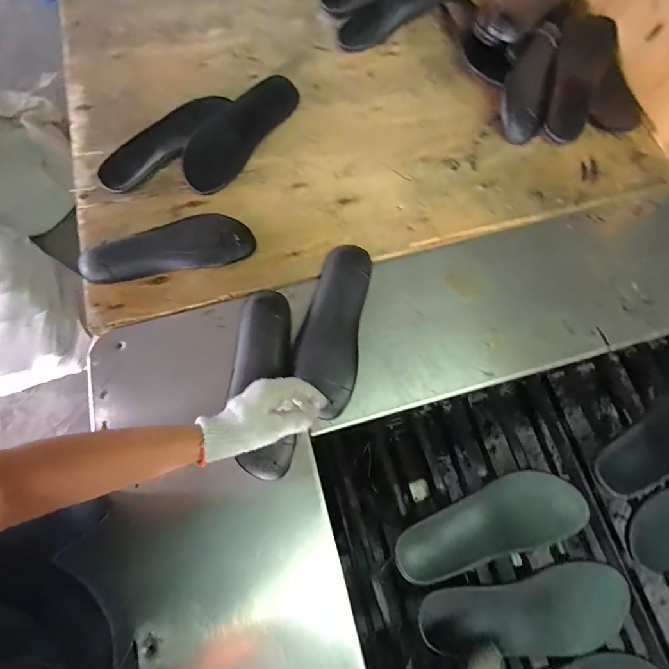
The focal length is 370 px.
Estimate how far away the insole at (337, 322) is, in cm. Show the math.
Edges: (346, 246), (321, 418)
Physical span ≈ 26.5 cm
Span in pixels = √((346 - 321)² + (418 - 246)²) = 174 px
Depth = focal length · physical span / span in pixels = 370 · 26.5 / 174 = 56.4 cm
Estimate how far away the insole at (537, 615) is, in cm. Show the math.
Edges: (422, 638), (630, 597)
Physical span ≈ 27.6 cm
Span in pixels = √((630 - 422)² + (638 - 597)²) = 212 px
Depth = focal length · physical span / span in pixels = 370 · 27.6 / 212 = 48.2 cm
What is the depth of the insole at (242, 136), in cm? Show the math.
Edges: (187, 182), (289, 80)
Physical span ≈ 25.6 cm
Span in pixels = √((289 - 187)² + (182 - 80)²) = 144 px
Depth = focal length · physical span / span in pixels = 370 · 25.6 / 144 = 65.8 cm
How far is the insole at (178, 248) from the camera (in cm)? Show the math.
Edges: (78, 262), (254, 235)
Physical span ≈ 28.4 cm
Span in pixels = √((254 - 78)² + (262 - 235)²) = 178 px
Depth = focal length · physical span / span in pixels = 370 · 28.4 / 178 = 59.0 cm
